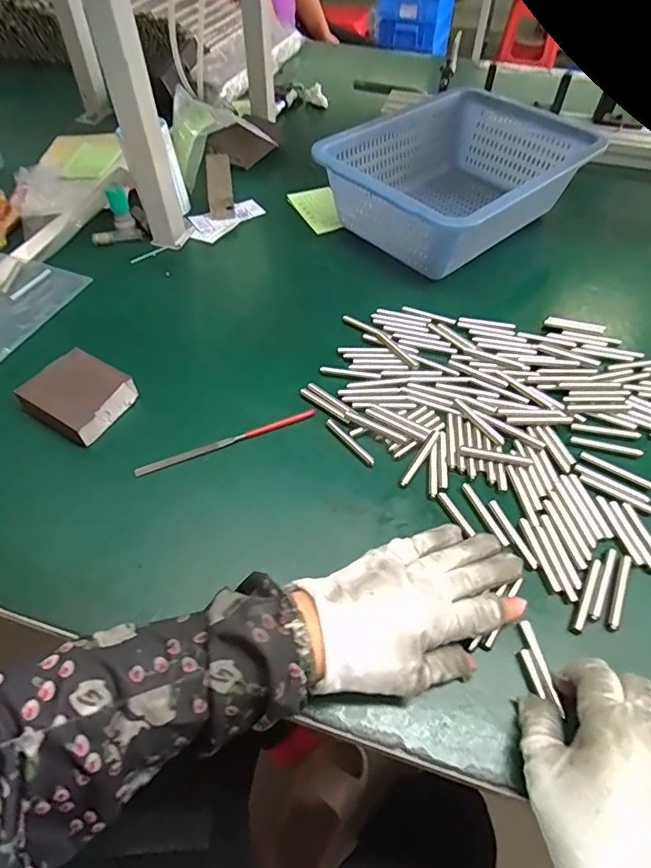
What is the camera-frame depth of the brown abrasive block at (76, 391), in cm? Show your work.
Opposite edges: (45, 424), (108, 364)
Real size across the line of sight ≈ 7.7 cm
Size in pixels = √((108 − 45)² + (424 − 364)²) = 87 px
Focal length ≈ 500 px
Distance = focal length × real size ÷ size in pixels = 500 × 7.7 ÷ 87 = 44.3 cm
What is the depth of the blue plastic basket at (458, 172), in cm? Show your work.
Opposite edges: (355, 235), (592, 131)
Real size across the line of sight ≈ 32.1 cm
Size in pixels = √((592 − 355)² + (235 − 131)²) = 259 px
Distance = focal length × real size ÷ size in pixels = 500 × 32.1 ÷ 259 = 62.0 cm
